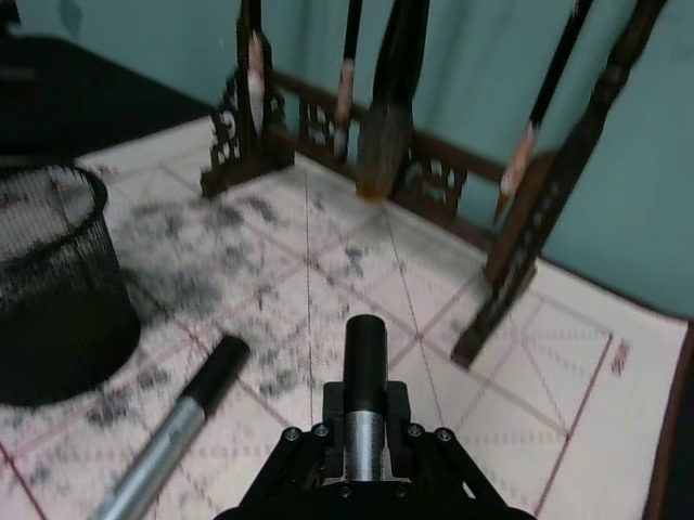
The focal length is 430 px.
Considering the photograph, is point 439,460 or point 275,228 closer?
point 439,460

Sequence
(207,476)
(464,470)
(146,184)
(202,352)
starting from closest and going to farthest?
(464,470) → (207,476) → (202,352) → (146,184)

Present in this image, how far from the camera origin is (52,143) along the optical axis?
41.0cm

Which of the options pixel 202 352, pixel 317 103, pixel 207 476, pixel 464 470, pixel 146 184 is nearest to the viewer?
pixel 464 470

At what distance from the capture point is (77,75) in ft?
1.796

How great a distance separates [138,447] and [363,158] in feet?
0.647

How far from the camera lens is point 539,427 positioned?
0.759ft

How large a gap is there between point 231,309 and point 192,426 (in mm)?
86

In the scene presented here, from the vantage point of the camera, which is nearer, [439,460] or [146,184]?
[439,460]

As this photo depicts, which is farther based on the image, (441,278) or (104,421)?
(441,278)

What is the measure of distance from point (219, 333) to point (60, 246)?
11.0 cm

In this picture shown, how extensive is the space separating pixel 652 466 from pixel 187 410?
239 mm

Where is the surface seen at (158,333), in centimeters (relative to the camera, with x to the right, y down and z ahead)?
(-11.1, 4.4, 25.5)

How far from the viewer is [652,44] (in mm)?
261

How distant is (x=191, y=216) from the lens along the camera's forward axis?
34.6 centimetres

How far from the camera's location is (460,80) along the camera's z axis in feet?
1.125

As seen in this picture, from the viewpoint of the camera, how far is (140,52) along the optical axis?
570 mm

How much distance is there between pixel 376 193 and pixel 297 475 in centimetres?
18.6

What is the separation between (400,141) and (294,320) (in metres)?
0.128

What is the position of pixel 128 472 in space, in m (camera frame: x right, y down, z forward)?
(-0.093, 0.092, 0.182)

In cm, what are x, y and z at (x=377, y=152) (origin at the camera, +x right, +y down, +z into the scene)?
(2.0, -6.4, 25.2)

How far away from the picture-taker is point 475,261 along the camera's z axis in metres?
0.336

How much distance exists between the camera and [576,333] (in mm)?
288
